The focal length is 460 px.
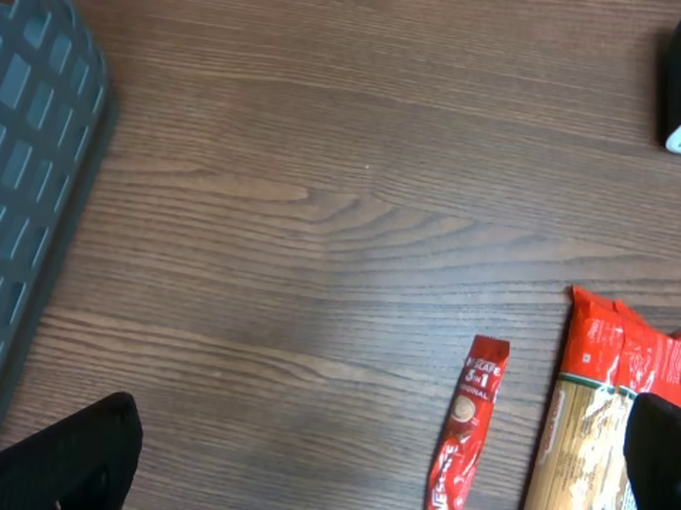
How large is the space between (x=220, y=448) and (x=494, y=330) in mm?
208

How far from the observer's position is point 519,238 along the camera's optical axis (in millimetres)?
345

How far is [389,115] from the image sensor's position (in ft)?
1.216

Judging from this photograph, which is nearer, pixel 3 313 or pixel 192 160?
pixel 3 313

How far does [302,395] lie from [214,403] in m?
0.060

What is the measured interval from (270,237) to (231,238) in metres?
0.028

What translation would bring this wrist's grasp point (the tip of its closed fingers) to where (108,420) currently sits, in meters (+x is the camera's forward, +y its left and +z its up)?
(-0.007, 0.050, 0.004)

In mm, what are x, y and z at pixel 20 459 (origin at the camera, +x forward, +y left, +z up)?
(70, 46, -30)

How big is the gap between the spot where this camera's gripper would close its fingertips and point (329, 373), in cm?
23.7

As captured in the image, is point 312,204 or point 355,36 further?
point 355,36

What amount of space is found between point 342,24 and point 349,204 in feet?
0.529

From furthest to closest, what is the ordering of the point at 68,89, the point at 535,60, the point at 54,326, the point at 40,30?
1. the point at 535,60
2. the point at 54,326
3. the point at 68,89
4. the point at 40,30

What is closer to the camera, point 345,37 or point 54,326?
point 54,326

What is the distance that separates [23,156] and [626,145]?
0.429 metres

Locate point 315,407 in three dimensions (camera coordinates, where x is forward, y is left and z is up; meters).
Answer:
(0.322, 0.017, -0.106)

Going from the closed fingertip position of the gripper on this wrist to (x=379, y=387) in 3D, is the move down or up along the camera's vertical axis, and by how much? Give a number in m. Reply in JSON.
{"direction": "down", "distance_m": 0.059}

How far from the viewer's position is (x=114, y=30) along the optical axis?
39.3 cm

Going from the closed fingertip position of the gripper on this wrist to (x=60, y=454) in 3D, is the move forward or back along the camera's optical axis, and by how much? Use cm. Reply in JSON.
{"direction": "back", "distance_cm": 1.9}

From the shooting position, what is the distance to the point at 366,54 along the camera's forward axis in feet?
1.258

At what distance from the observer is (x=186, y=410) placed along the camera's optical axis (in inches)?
12.75

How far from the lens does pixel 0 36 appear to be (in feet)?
0.826

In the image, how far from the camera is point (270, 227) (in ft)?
1.153

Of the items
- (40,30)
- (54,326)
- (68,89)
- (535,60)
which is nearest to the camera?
(40,30)

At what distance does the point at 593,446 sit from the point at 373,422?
143 mm

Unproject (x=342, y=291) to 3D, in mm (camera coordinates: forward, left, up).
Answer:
(339, -2, -27)

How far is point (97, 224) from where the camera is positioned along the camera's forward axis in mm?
355

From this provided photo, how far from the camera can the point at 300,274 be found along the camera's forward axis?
343mm
